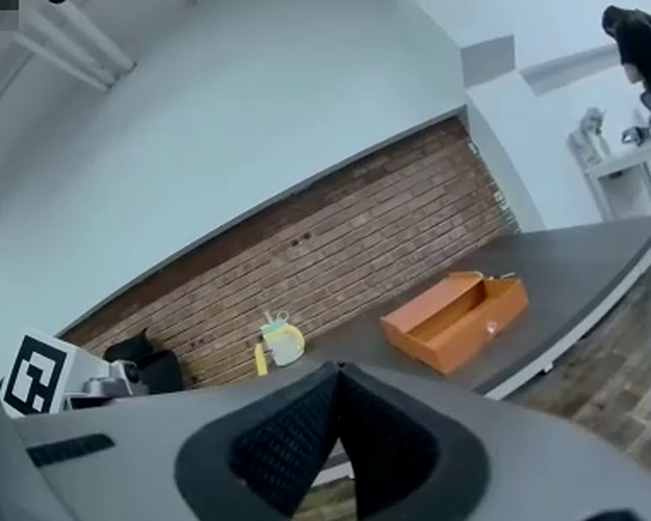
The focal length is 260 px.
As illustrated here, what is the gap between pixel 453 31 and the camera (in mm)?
895

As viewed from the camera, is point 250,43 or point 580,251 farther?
point 250,43

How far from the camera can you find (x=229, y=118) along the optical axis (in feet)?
3.96

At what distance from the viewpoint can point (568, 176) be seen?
1.00 m

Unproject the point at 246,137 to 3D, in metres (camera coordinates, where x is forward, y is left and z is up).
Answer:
(1.201, 0.405, 0.619)

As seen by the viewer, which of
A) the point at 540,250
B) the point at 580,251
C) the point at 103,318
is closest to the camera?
the point at 580,251

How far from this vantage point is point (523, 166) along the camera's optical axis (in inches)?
40.39

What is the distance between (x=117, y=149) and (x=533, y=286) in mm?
2062

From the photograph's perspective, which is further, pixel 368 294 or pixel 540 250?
pixel 368 294

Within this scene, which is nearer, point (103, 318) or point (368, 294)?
point (368, 294)

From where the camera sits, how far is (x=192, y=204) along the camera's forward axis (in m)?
1.23

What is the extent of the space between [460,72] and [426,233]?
850mm

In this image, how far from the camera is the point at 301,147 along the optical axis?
1181 mm

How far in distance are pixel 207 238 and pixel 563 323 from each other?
1.38 metres

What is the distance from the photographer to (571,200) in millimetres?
997

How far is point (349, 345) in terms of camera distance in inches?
32.26

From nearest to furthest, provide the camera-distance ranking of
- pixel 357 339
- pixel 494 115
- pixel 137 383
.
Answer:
pixel 137 383, pixel 357 339, pixel 494 115

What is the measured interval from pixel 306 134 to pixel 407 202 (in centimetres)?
61.9

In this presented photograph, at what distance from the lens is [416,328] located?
534 mm

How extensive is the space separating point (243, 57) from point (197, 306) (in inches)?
56.86

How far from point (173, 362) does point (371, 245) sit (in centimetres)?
122.9

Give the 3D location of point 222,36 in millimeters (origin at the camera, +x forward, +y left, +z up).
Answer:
(1205, 651, 1356)

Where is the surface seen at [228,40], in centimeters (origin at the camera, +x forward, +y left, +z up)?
(120.3, 61.0, 131.6)
